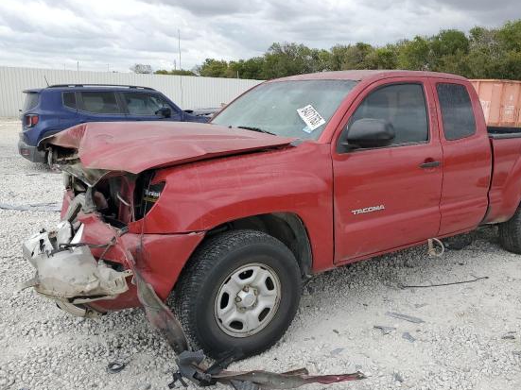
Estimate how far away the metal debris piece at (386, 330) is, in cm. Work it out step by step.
Endpoints: (373, 327), (395, 330)
Actual size ≈ 16.7 cm
Apparent size = sqrt((395 - 373)^2 + (330 - 327)^2) = 22 px
Focal length ≈ 500 px
Depth = focal length * actual size / apparent size = 500 * 16.7 / 22 = 379.5 cm
